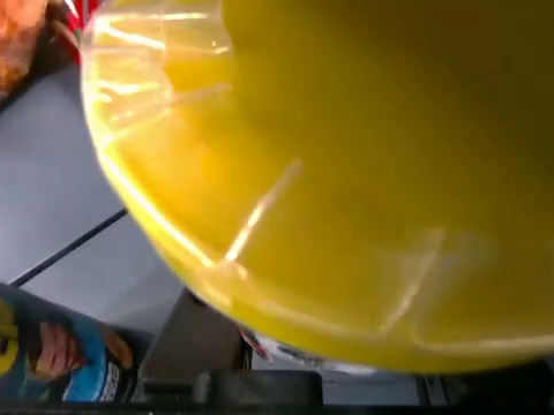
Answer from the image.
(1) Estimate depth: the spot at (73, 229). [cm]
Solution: 29.4
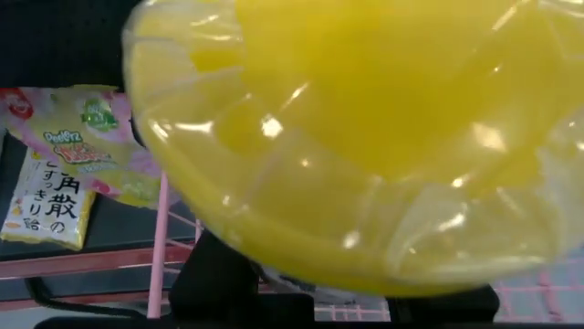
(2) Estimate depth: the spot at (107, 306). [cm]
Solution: 82.5
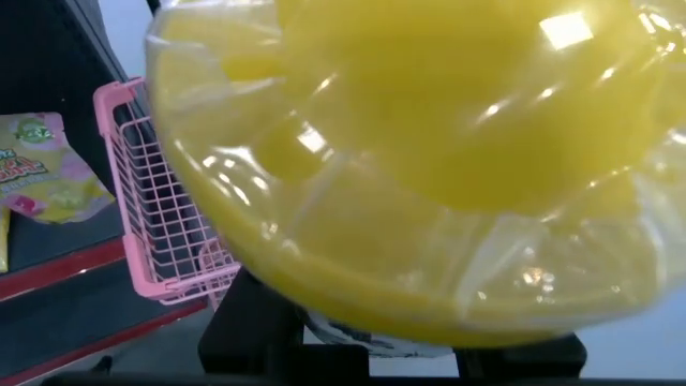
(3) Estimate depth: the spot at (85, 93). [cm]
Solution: 65.8
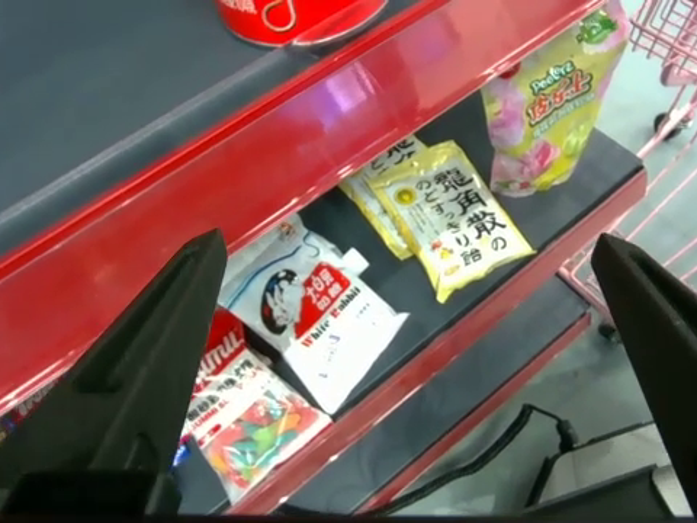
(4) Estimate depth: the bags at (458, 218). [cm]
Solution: 57.7
